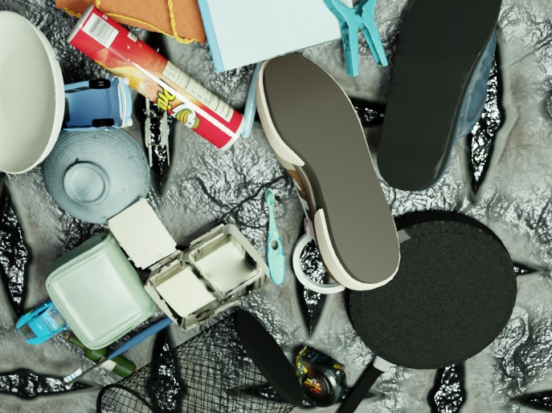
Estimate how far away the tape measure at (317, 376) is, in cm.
100.4
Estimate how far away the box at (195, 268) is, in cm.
94.1
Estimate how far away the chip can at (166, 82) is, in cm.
84.5
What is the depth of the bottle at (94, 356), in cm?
101.4
